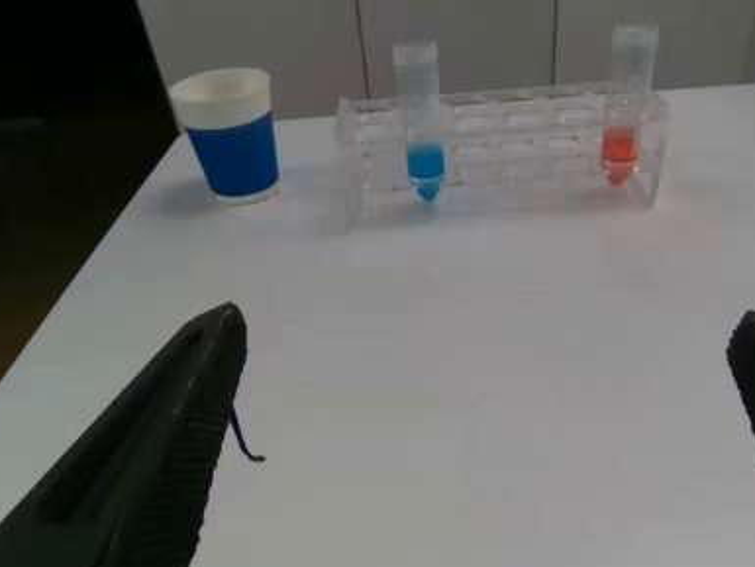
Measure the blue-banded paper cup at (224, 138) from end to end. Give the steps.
Physical size ≈ 10.5 cm
Edge pixels: (218, 71), (230, 202)
Size in the image = √((230 - 218)² + (202 - 71)²) = 132 px
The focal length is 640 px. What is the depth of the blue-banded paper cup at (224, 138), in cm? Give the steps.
Depth = focal length × physical size / size in the image = 640 × 10.5 / 132 = 50.9 cm
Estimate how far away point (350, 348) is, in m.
0.379
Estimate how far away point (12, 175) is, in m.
2.555
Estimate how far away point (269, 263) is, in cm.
45.6
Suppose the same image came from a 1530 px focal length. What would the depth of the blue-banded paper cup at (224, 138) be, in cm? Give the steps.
Depth = focal length × physical size / size in the image = 1530 × 10.5 / 132 = 121.7 cm
